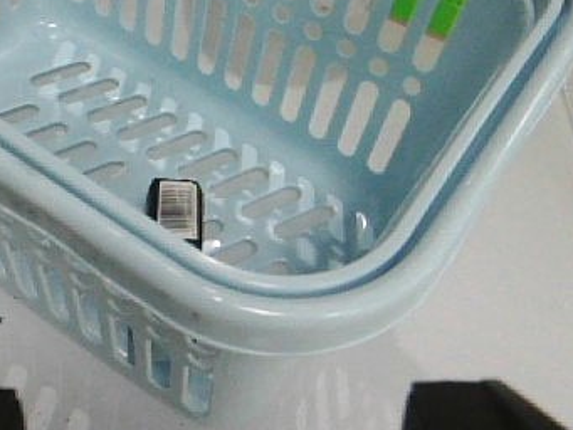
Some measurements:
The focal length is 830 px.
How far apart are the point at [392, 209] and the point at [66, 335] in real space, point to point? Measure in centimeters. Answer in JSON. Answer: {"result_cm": 18.2}
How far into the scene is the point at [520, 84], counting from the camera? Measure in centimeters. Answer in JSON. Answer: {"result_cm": 28.9}
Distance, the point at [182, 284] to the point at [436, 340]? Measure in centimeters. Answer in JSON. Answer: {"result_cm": 24.7}
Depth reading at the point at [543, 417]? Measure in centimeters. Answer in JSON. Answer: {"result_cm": 10.2}
